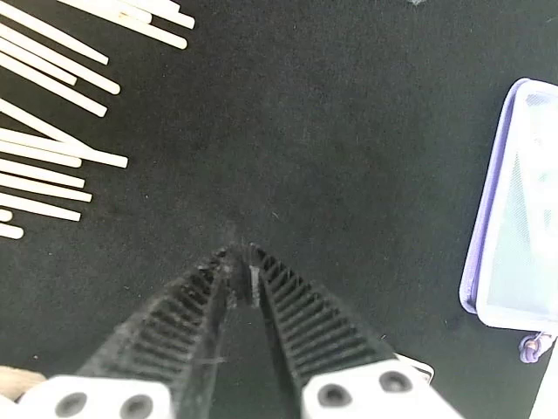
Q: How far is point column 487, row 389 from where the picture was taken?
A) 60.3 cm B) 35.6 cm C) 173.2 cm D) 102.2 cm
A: B
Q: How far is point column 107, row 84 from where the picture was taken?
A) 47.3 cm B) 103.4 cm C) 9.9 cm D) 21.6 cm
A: D
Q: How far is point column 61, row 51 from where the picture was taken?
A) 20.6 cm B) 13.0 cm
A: A
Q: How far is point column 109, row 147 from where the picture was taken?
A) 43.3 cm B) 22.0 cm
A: B
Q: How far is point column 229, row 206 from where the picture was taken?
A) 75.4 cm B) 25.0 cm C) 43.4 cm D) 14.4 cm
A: B
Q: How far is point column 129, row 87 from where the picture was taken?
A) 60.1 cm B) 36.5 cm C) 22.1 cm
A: C
